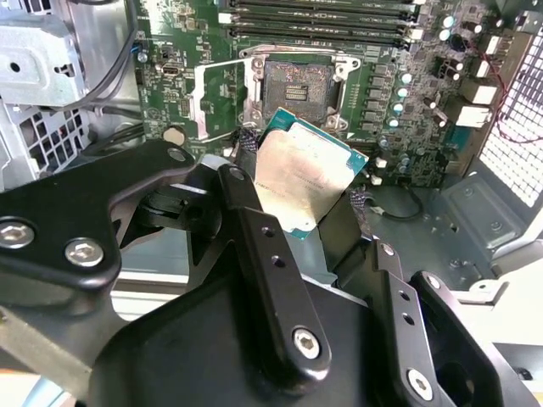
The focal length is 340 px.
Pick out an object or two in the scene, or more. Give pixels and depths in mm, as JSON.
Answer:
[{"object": "cpu cover", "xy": [222, 95], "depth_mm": 303}]

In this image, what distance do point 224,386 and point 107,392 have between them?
1.8cm

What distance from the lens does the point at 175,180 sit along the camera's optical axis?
9.9 centimetres

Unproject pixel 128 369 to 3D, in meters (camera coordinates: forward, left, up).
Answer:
(0.053, 0.022, -0.027)

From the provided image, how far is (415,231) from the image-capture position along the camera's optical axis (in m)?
0.30

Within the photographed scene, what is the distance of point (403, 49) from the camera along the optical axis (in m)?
0.28

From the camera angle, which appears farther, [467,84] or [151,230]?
[467,84]

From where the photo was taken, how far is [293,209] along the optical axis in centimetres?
15.0

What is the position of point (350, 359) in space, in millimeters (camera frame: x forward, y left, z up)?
(72, -17, -34)

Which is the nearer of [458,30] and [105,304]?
[105,304]

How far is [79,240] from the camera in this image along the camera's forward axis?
0.215ft

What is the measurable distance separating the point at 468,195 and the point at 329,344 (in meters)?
0.26

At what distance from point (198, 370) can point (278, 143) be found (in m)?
0.09

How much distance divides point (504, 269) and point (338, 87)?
0.621 ft

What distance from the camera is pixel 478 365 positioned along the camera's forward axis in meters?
0.09

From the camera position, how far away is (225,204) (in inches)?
3.82

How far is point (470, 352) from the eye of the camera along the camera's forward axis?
9.0cm

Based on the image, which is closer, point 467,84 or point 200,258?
point 200,258
